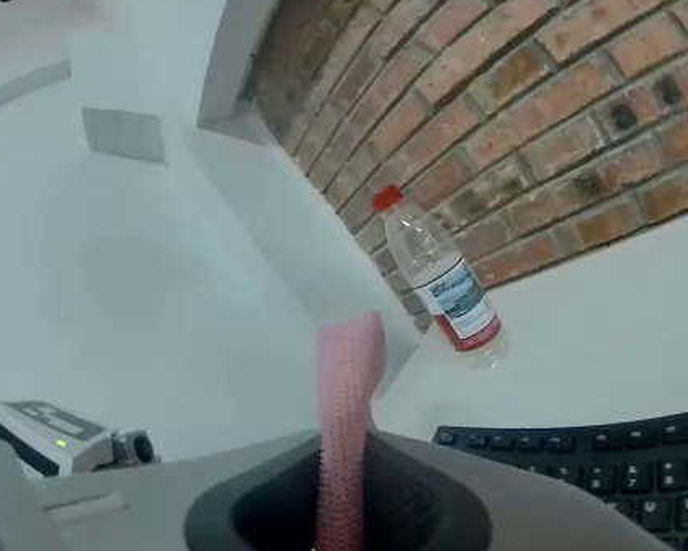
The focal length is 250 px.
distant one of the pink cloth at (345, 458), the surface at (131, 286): surface at (131, 286)
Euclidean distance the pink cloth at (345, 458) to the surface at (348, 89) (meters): 0.527
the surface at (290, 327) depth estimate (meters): 0.453
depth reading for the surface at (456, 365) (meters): 0.292
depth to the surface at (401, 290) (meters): 0.557
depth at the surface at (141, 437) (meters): 0.110
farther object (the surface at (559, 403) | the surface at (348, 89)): surface at (348, 89)
